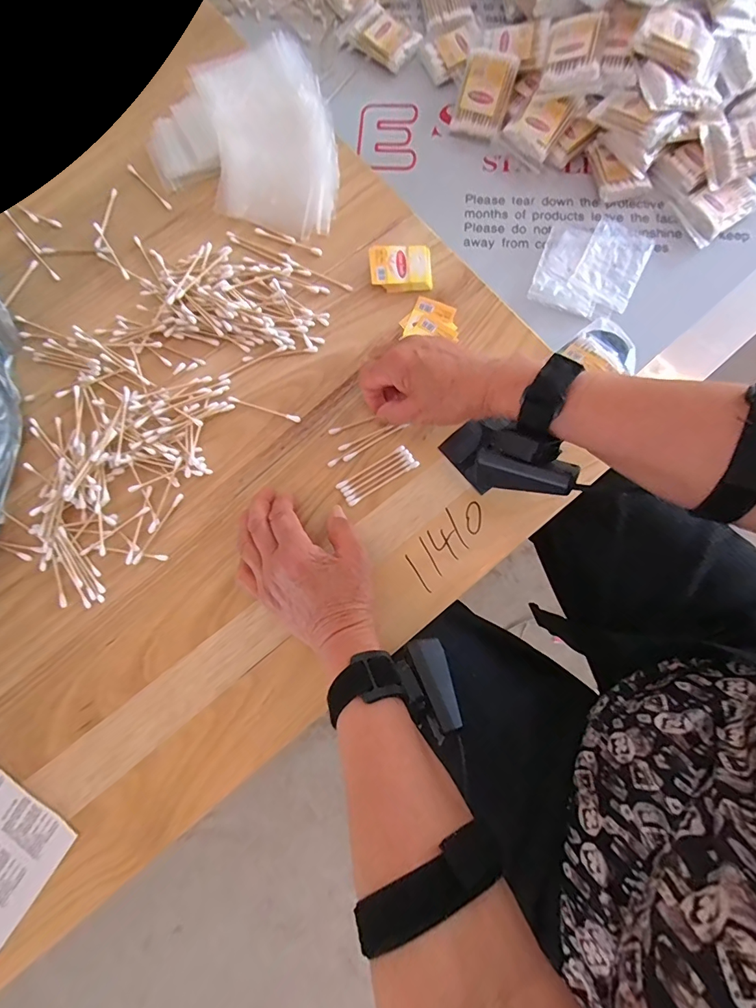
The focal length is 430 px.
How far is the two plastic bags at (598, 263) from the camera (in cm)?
48.3
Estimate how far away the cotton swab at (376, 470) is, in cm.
39.0
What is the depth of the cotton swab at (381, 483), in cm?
38.8
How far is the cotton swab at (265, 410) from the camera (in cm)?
40.4
